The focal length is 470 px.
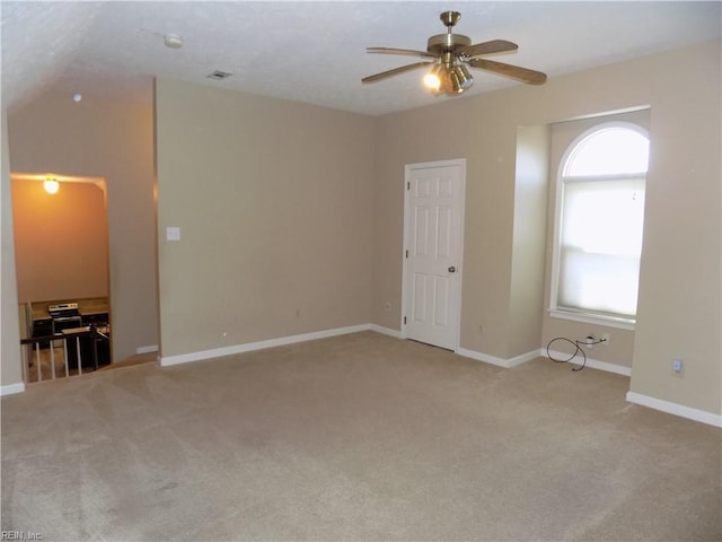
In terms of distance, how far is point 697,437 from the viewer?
3.27 metres

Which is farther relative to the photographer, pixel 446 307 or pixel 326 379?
pixel 446 307

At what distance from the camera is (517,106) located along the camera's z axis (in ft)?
14.9

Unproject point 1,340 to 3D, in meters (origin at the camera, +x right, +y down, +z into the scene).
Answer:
(-2.90, 0.56, 3.82)

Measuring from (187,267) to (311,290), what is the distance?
5.02 ft

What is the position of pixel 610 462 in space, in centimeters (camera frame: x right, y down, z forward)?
(154, 118, 292)

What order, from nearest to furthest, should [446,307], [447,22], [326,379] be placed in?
[447,22] → [326,379] → [446,307]

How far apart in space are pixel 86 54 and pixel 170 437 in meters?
2.99

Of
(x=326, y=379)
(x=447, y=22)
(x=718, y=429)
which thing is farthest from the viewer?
(x=326, y=379)

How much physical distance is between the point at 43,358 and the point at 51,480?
18.5 feet

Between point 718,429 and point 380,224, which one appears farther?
point 380,224

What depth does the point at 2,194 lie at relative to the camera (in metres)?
3.79

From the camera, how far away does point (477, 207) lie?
495 centimetres

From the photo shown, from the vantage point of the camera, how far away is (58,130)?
526 cm

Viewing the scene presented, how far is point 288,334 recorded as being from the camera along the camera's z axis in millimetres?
5551

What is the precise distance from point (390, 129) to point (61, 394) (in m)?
4.45

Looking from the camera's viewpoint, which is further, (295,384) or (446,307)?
(446,307)

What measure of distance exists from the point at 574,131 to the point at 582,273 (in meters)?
1.44

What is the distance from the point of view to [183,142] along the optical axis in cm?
461

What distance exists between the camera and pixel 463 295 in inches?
203

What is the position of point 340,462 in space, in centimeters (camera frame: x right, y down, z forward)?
(-13, 117, 289)

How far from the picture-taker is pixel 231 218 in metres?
5.00

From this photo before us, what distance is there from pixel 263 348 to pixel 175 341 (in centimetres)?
99
